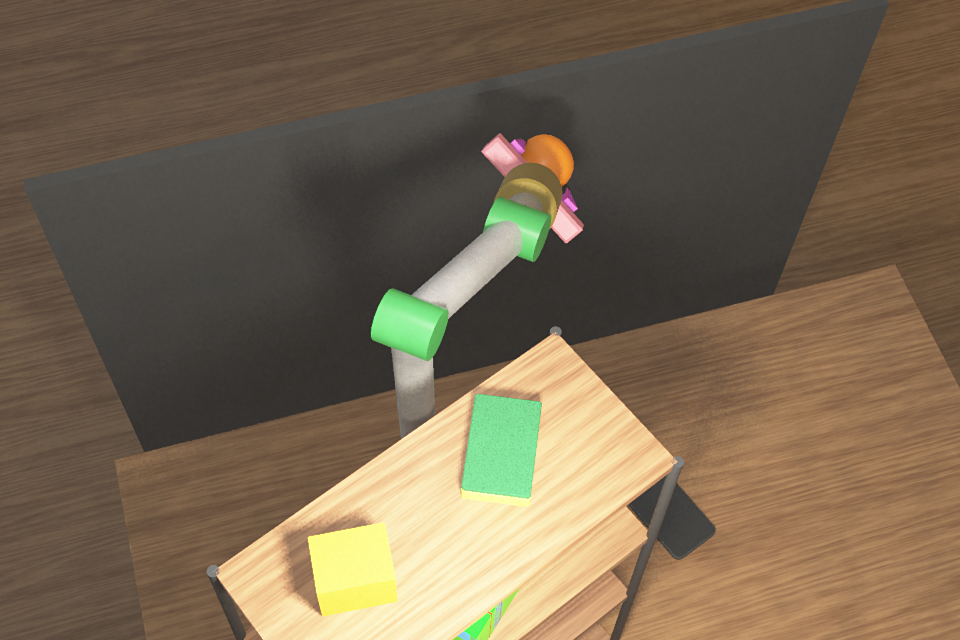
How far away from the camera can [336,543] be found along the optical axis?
1.19 meters

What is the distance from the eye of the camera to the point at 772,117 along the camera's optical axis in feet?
6.95

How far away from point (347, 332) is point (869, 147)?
4.810ft

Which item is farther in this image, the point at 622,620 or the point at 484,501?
the point at 622,620

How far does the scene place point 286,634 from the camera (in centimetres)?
120.6

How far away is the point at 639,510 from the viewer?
1.88 m

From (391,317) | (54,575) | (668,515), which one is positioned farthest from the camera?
(54,575)

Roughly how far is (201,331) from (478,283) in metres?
0.86

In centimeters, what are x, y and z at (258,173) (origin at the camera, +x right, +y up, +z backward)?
(-30.1, 19.9, -186.9)

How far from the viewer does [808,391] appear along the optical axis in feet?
6.53

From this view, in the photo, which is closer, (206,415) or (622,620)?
(622,620)

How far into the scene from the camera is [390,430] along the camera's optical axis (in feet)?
6.38

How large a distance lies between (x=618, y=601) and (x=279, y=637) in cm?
53.7

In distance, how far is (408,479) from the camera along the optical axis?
1.28 metres

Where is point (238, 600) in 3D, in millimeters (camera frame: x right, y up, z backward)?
(-214, -248, -1220)

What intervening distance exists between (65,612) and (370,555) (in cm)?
158.8

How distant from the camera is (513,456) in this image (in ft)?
4.16

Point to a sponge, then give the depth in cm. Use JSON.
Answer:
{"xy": [501, 450], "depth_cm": 127.0}
